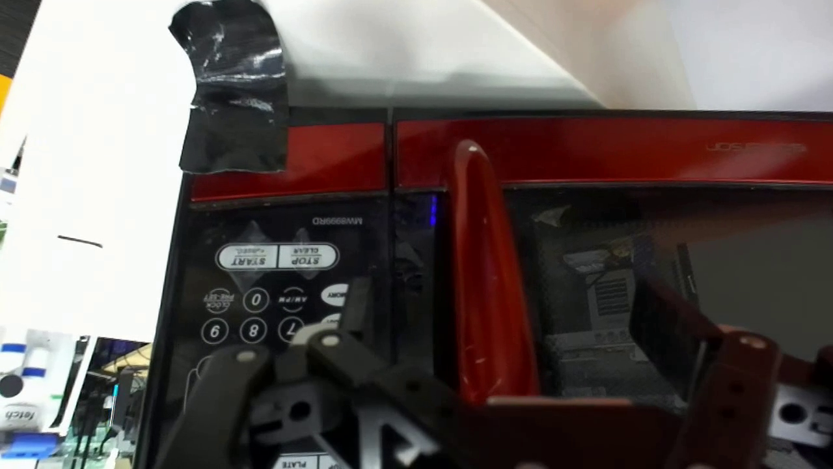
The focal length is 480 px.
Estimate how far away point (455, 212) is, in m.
0.198
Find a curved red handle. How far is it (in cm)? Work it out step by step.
Location: (496, 350)
Edge pixels: (454, 274), (519, 267)
Size in pixels = sqrt((519 - 454)**2 + (274 - 267)**2) = 65 px
True size ~ 2.5 cm
Distance = focal length * true size / size in pixels = 480 * 2.5 / 65 = 18.5 cm
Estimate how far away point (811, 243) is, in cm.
22.1
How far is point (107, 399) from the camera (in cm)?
369.1
